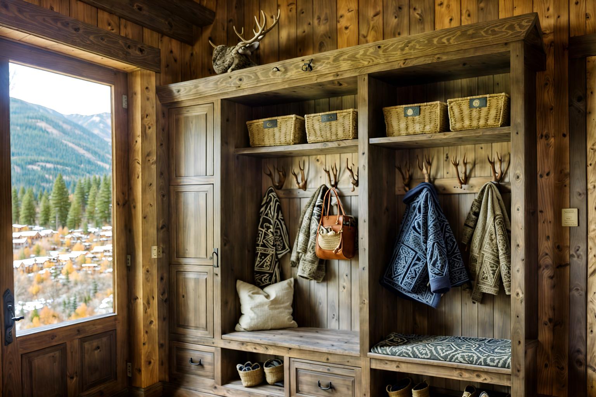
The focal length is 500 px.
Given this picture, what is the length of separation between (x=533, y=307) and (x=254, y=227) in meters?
2.01

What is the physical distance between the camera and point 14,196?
3.09 metres

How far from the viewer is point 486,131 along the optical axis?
270 centimetres

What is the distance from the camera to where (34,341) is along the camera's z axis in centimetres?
311

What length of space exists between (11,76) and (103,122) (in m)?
0.68

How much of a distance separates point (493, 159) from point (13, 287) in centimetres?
305

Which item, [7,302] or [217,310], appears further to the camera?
[217,310]

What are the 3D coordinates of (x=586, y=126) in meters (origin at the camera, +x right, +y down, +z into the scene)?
(1.65, -0.41, 2.83)

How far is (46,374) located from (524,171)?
3130 millimetres

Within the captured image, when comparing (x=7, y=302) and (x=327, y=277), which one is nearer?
(x=7, y=302)

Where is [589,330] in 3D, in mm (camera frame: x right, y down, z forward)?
(1650, 748, 2805)

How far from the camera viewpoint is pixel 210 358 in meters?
3.58

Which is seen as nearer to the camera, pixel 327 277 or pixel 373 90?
pixel 373 90

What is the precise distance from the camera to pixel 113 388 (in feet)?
12.0

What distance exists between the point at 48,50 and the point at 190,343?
226cm

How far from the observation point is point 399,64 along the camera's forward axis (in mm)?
2896

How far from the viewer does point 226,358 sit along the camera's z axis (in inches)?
140

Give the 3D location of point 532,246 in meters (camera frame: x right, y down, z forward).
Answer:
(1.32, 0.27, 2.78)

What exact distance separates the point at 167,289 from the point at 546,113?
2.88m

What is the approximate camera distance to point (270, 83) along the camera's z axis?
11.0ft

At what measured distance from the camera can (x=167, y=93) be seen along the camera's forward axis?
375 centimetres
